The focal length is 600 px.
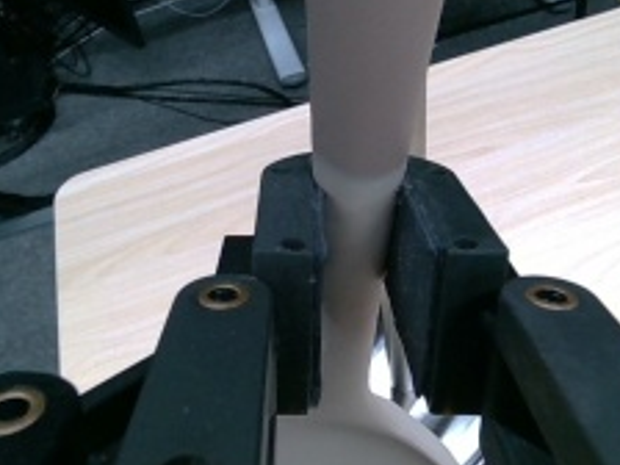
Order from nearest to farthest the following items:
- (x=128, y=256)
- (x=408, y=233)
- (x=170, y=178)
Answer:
(x=408, y=233) → (x=128, y=256) → (x=170, y=178)

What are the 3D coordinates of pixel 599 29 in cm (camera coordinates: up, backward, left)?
(18.4, -53.1, -26.1)

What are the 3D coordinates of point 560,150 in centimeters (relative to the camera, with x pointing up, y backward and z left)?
(6.2, -44.9, -18.9)

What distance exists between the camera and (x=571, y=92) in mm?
486

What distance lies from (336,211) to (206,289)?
29 millimetres

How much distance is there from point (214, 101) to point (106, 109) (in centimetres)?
28.9

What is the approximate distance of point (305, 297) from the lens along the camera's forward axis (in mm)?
80

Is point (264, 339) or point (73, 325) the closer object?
point (264, 339)

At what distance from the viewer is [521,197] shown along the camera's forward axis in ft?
1.398

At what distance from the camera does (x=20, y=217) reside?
1.345 m

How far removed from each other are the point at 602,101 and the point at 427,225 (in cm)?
46.0

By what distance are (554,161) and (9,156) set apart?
4.506 feet

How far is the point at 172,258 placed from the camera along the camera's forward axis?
0.436 m

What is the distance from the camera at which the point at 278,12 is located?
1.662 metres

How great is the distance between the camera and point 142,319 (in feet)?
1.342

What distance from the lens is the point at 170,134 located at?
145.4 cm

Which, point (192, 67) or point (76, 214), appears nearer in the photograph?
point (76, 214)

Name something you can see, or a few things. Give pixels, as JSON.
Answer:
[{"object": "spatula", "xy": [363, 84]}]
